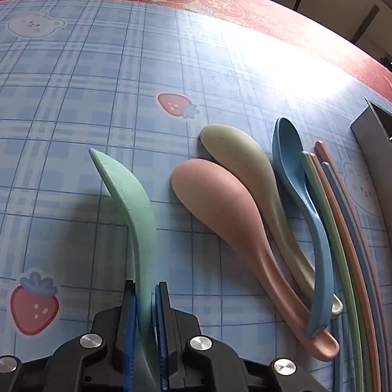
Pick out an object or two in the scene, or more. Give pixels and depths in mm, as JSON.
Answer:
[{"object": "mint spoon", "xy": [133, 207], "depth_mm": 114}]

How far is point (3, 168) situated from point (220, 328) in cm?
14.8

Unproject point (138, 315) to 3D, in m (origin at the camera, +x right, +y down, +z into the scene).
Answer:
(-0.021, 0.045, 0.095)

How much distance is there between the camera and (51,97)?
0.528ft

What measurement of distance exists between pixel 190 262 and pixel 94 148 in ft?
0.28

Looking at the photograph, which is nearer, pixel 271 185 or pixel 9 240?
pixel 9 240

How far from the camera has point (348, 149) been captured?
248 millimetres

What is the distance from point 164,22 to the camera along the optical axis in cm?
25.1

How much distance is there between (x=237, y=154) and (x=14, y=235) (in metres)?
0.13

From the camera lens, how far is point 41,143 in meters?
0.14

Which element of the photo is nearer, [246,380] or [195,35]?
[246,380]

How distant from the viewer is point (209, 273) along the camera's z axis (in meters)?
0.14

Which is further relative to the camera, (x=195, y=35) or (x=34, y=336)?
(x=195, y=35)

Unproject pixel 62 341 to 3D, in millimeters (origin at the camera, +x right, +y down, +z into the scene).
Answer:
(-58, 66, 101)

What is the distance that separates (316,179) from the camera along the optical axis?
0.18 metres

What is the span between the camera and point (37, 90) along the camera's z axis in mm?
160

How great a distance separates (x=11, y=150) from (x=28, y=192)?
0.03 meters

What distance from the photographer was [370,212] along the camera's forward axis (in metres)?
0.22
